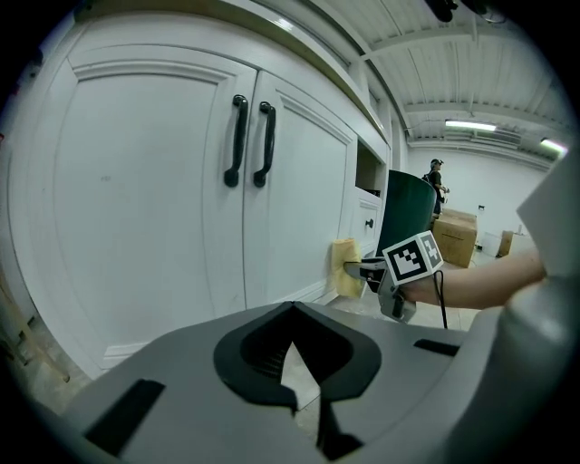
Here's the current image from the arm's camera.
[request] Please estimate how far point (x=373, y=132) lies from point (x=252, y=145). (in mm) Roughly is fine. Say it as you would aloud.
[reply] Four hundred sixty-nine millimetres
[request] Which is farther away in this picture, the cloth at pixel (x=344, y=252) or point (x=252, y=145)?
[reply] The cloth at pixel (x=344, y=252)
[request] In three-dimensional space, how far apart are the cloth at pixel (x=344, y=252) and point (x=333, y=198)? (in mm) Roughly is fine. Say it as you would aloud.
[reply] One hundred twenty-eight millimetres
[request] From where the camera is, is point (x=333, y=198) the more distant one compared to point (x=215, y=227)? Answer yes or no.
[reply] Yes
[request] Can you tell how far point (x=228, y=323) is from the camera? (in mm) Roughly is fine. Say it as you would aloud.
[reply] Seventy millimetres
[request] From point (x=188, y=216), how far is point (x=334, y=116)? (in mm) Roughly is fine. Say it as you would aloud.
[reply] Three hundred thirty-five millimetres
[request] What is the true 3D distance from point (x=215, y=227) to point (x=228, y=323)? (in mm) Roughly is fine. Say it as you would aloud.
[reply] One hundred seventeen millimetres
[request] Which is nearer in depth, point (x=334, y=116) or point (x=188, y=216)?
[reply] Point (x=188, y=216)
